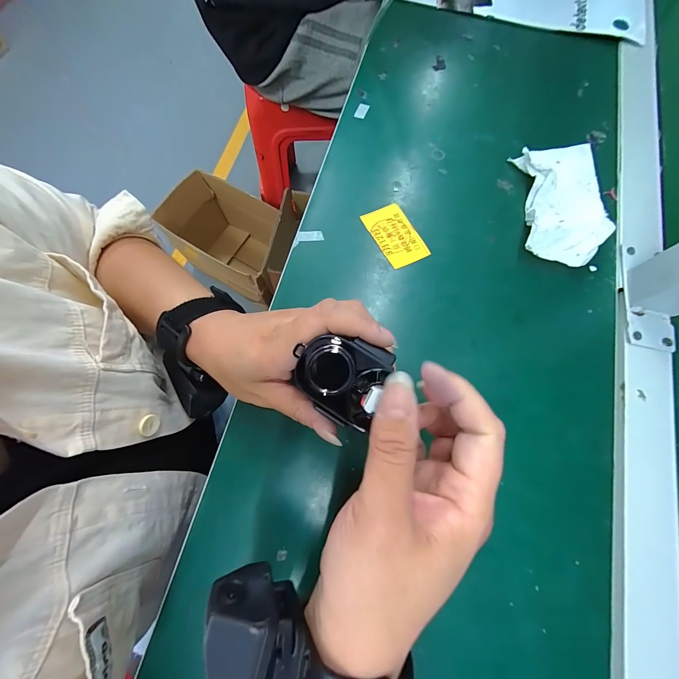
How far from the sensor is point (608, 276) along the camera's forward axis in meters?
0.280

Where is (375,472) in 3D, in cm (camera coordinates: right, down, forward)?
(1.5, 5.6, 12.8)

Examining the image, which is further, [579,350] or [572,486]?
[579,350]

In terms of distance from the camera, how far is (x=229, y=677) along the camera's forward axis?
0.126 metres

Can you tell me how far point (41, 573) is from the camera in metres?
0.145

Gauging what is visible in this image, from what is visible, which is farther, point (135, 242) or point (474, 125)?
point (474, 125)

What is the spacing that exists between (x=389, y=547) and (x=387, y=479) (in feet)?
0.077

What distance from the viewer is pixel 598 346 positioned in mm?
259

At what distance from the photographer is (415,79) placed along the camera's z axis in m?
0.349

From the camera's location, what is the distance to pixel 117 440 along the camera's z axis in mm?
196

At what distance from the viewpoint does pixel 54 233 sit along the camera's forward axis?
222mm

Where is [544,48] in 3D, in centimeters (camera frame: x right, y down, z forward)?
(24.9, -35.4, 36.7)

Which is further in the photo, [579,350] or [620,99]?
[620,99]

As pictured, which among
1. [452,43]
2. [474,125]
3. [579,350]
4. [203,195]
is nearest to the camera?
[579,350]

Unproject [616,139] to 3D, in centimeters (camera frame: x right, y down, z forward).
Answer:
(30.1, -21.7, 32.8)

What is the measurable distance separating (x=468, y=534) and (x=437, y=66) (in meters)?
0.464

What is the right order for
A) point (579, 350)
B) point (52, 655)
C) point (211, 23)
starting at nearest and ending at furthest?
point (52, 655)
point (579, 350)
point (211, 23)

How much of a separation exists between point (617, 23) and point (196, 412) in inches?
25.31

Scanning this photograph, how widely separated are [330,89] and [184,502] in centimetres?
71.0

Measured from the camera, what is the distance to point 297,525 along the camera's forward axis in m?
0.232

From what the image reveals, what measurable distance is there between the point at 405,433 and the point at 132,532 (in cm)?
17.9

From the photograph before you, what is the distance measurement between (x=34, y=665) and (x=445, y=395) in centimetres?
21.6

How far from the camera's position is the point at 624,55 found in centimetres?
36.4
